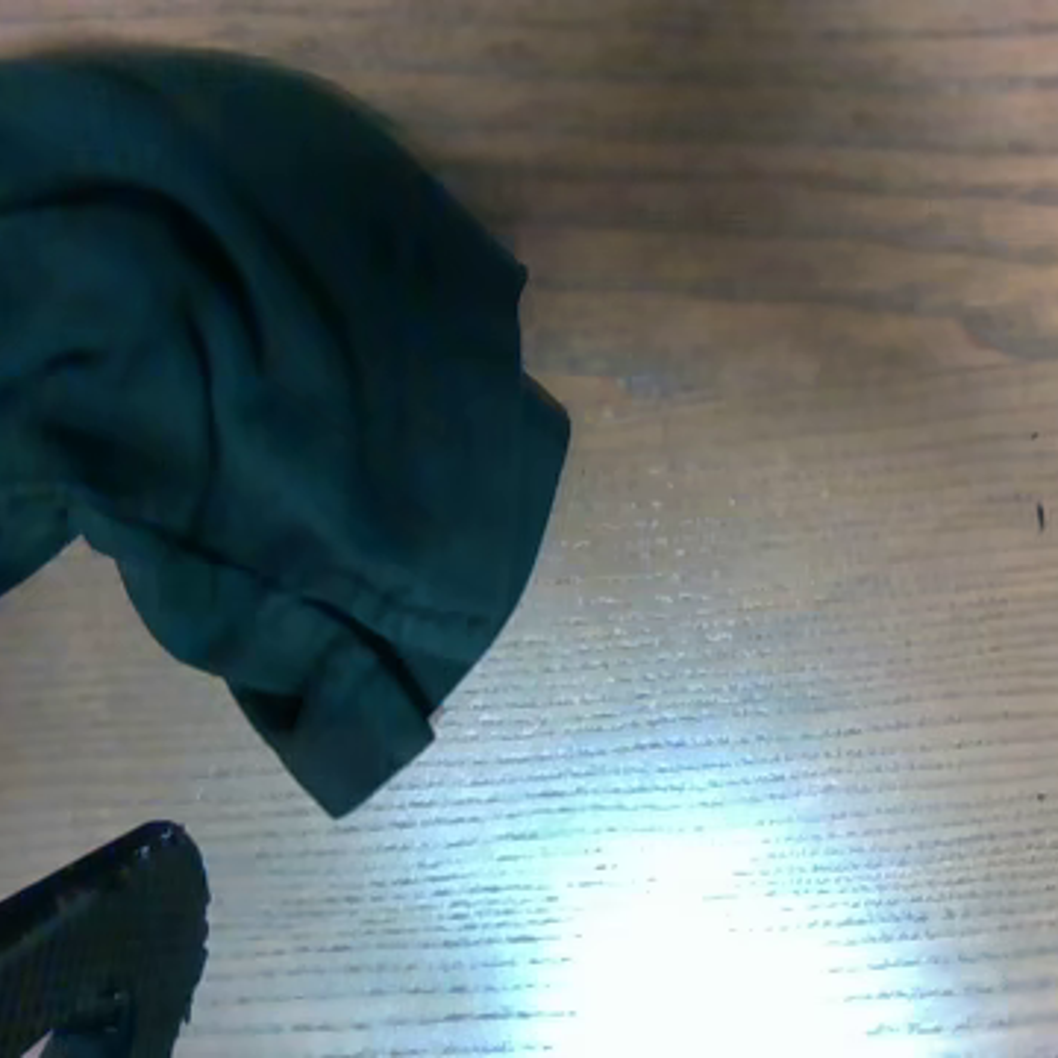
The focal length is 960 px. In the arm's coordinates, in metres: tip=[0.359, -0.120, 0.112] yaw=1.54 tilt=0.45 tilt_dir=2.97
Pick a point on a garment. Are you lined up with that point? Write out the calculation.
Garment: pixel (107, 298)
Going straight down, the gripper lands at: (596, 674)
Error right in the picture ≈ -0.093 m
Error up in the picture ≈ 0.076 m
Picture right, in the arm's axes = (cos(yaw), sin(yaw)) = (cos(1.54), sin(1.54)) = (0.031, 1.000)
Picture up, in the arm's axes = (-sin(yaw), cos(yaw)) = (-1.000, 0.031)
Move = error right × picture right + error up × picture up = -0.093 × (0.031, 1.000) + 0.076 × (-1.000, 0.031) = (-0.079, -0.091) m
Target = tip + move = (0.359, -0.120) + (-0.079, -0.091) = (0.280, -0.211) m
Length of the move = √((-0.079)² + (-0.091)²) = 0.121 m
Lined up (within 0.02 m)? 0.121 ≥ 0.02, so no
